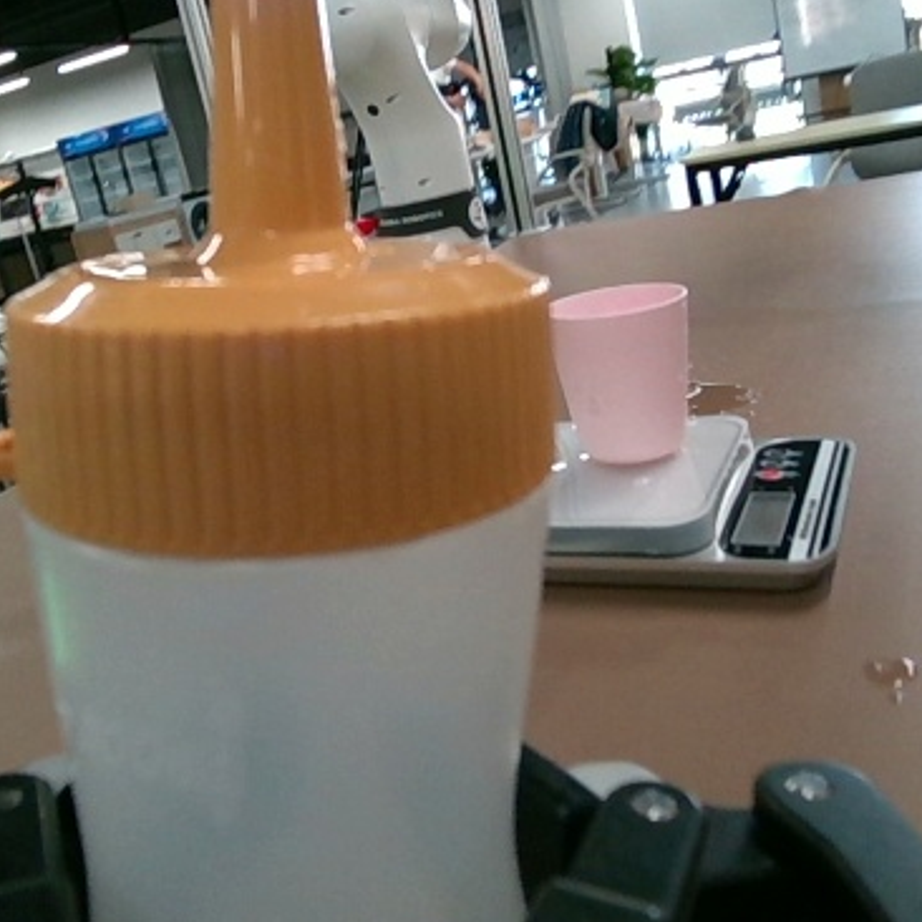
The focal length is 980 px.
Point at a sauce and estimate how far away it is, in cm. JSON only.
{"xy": [278, 575], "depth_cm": 7.6}
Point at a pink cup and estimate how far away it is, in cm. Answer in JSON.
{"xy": [620, 371], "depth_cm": 48.6}
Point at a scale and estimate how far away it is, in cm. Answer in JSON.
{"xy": [724, 510], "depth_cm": 46.8}
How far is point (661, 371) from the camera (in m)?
0.49
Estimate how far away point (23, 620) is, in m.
0.57
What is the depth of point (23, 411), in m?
0.08
